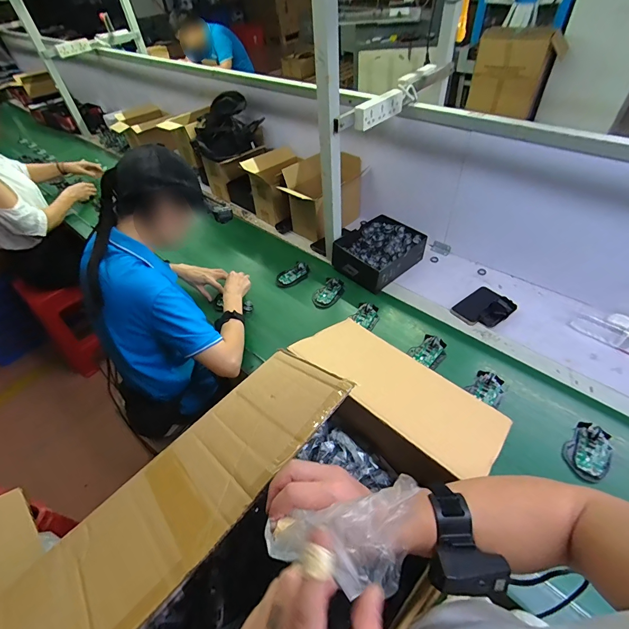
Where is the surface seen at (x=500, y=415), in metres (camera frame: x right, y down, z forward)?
(0.291, 0.159, 0.543)

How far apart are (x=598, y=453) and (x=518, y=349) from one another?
25.5cm

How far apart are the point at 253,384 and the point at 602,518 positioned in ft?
1.409

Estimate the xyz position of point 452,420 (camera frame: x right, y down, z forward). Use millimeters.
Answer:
(204, 156, 511)

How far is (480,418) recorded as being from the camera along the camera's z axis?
52.5 centimetres

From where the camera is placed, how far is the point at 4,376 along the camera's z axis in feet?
5.840

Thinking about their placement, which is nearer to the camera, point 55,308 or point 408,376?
point 408,376

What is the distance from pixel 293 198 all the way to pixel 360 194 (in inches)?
10.22

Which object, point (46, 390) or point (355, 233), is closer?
point (355, 233)

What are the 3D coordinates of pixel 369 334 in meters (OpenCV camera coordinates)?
(0.108, 0.040, 0.676)

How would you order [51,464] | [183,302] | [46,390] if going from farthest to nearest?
1. [46,390]
2. [51,464]
3. [183,302]

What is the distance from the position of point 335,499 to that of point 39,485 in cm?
176.5

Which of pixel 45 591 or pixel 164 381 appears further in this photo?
pixel 164 381

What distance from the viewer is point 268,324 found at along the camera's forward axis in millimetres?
960

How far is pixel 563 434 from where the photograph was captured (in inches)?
27.41

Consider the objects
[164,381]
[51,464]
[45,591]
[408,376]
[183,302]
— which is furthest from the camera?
[51,464]

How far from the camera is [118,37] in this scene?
1.998 m

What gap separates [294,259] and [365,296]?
0.276 m

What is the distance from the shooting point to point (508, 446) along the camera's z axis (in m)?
0.694

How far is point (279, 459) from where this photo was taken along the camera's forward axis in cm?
40.8

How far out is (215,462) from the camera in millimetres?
443

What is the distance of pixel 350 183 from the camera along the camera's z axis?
3.937 ft

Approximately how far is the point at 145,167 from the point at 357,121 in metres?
0.506
